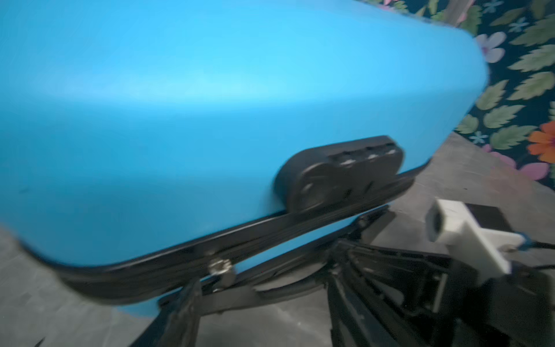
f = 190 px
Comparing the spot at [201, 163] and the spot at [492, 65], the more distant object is the spot at [492, 65].
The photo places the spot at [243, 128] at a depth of seven centimetres.
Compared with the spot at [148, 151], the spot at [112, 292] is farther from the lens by three centimetres.
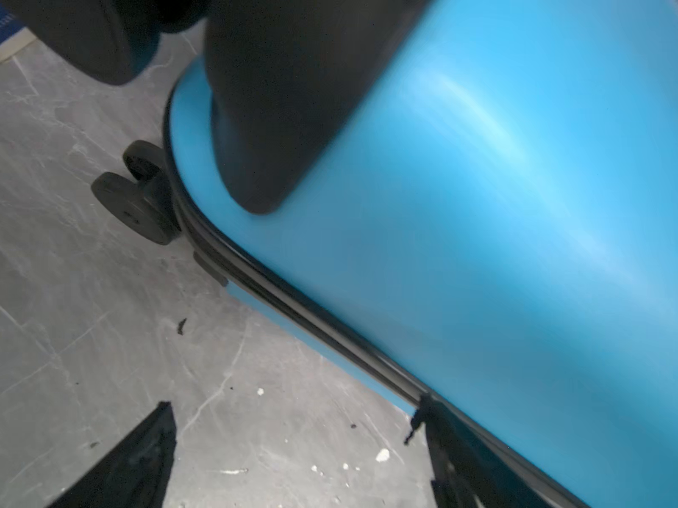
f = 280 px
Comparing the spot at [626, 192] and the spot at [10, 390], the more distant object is the spot at [10, 390].
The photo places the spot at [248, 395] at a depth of twenty-one centimetres.
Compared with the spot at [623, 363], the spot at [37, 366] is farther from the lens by seven centimetres.
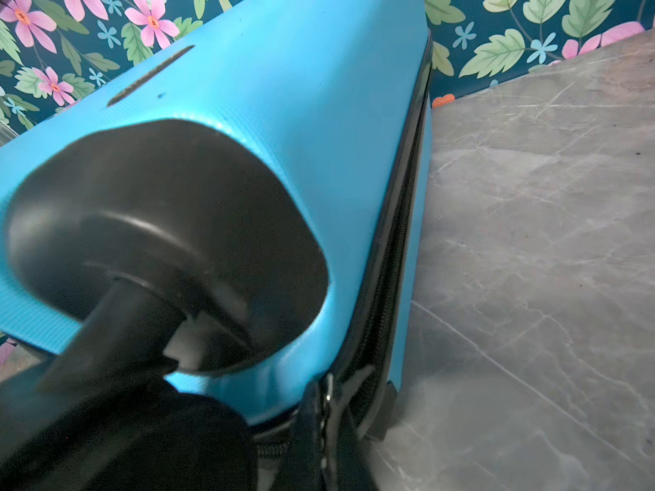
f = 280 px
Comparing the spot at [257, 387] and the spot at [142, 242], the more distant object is the spot at [257, 387].
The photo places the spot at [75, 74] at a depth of forty-seven centimetres.
